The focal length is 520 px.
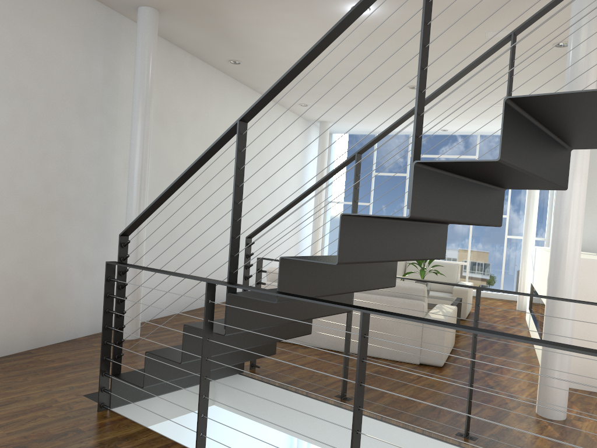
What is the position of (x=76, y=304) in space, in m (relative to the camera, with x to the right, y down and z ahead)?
(-1.59, 0.48, 3.69)

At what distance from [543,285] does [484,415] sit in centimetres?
182

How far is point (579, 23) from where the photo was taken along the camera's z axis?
2689mm

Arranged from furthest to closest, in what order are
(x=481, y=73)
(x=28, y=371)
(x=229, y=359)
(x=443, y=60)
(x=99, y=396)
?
(x=481, y=73) → (x=443, y=60) → (x=28, y=371) → (x=229, y=359) → (x=99, y=396)

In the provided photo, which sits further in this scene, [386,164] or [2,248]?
[386,164]

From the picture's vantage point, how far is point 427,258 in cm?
226

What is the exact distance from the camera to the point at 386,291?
3.79 metres

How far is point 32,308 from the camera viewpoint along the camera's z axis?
3349 millimetres

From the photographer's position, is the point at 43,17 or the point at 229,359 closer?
the point at 229,359

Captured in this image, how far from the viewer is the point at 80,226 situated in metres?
3.67

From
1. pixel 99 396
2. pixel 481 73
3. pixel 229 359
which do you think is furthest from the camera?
pixel 481 73

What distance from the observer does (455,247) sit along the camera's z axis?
25.8ft

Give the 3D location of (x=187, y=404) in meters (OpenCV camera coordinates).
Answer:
(-0.68, 1.02, 3.17)

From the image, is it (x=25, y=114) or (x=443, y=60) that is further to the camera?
(x=443, y=60)

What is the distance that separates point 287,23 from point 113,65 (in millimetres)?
1329

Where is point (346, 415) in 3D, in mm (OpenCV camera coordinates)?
(252, 940, 2738)

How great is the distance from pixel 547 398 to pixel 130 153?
3.11m

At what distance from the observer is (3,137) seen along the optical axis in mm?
3062

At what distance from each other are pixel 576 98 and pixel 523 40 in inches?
114

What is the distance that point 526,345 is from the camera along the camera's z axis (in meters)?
4.53

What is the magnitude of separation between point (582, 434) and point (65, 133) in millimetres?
3541

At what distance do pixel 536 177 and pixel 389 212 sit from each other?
655cm

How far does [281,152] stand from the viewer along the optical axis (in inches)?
268
